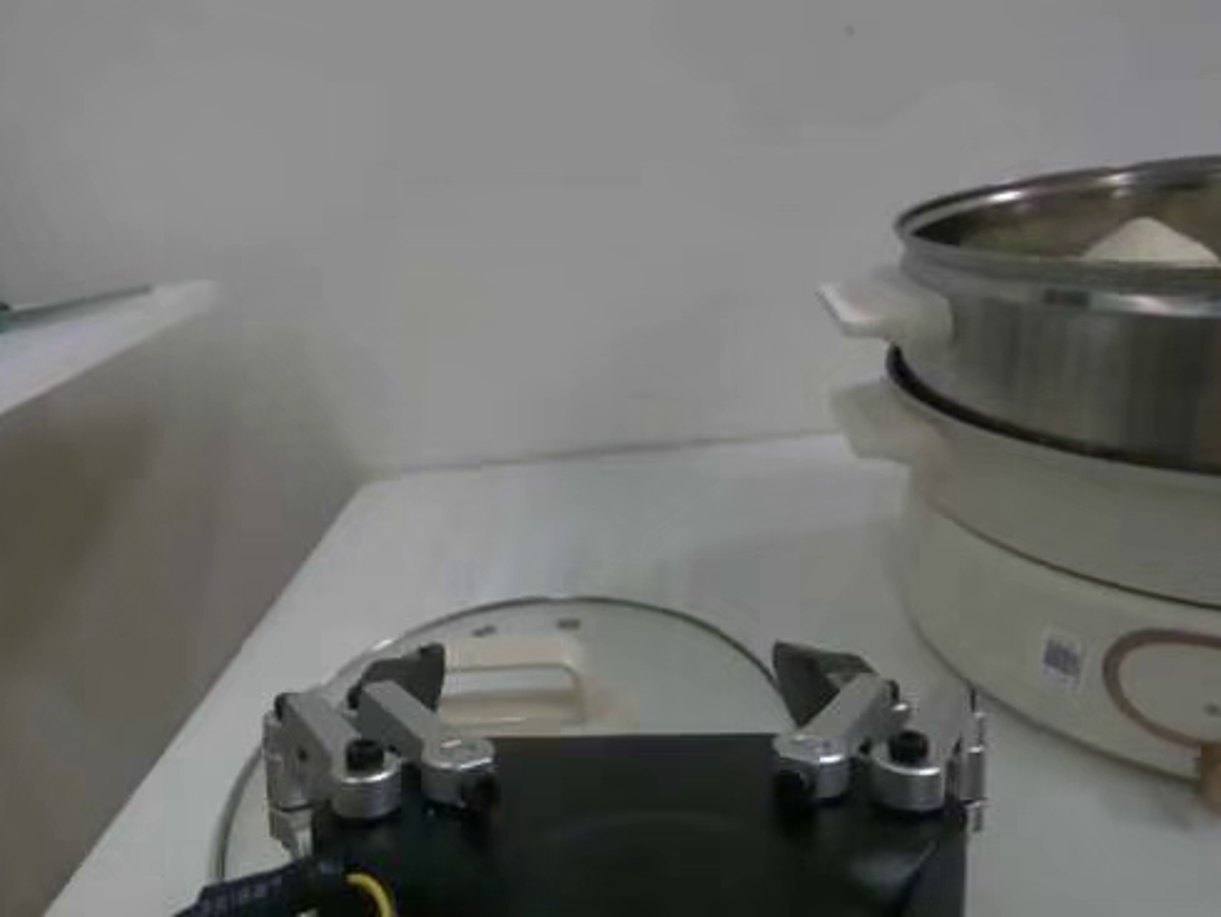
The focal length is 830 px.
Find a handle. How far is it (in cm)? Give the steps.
Location: (878, 305)
Opposite edges: (828, 307), (950, 307)
Apparent size = 950 - 828 = 122 px
Real size ≈ 5.5 cm
Depth = focal length · real size / apparent size = 830 · 5.5 / 122 = 37.4 cm
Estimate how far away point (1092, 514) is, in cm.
31.6
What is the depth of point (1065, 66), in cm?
60.7
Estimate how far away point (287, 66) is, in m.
0.66
